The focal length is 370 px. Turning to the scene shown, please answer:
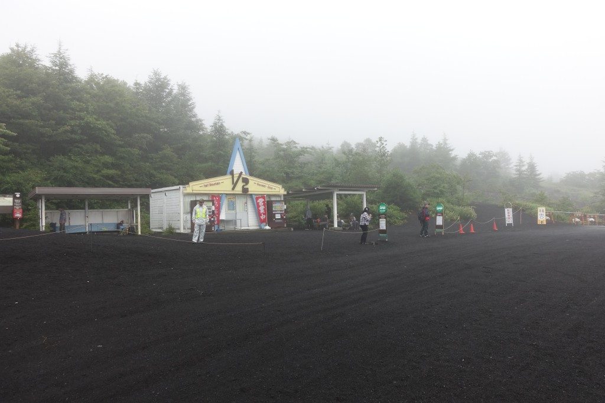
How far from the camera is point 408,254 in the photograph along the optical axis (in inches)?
503

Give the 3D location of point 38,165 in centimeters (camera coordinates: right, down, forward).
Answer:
(-2141, -289, 3016)

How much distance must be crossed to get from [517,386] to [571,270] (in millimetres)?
7468

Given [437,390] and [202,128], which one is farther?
[202,128]

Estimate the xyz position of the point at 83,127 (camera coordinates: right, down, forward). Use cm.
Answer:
(-2037, -685, 3466)

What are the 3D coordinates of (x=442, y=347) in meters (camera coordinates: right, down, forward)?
(1.70, 1.77, 4.52)

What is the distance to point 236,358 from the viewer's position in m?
4.20

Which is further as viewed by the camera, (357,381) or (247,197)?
(247,197)

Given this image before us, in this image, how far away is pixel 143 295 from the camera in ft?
23.3

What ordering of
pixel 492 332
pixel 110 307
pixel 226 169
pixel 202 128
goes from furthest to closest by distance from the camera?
pixel 202 128 > pixel 226 169 > pixel 110 307 > pixel 492 332

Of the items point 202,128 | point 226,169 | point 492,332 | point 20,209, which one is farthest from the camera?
point 202,128

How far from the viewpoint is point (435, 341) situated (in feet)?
15.5

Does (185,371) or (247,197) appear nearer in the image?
(185,371)

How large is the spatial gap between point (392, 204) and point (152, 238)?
22729 millimetres

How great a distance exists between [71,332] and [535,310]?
6944 millimetres

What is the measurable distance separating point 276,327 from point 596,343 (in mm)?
4060

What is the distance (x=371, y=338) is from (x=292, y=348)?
1057 mm

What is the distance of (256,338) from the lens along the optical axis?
480 cm

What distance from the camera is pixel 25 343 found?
467 cm

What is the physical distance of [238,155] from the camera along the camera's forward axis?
2512cm

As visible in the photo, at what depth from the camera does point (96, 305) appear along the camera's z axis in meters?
6.41

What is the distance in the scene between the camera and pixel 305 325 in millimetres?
5281

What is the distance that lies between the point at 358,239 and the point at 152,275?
11248 millimetres
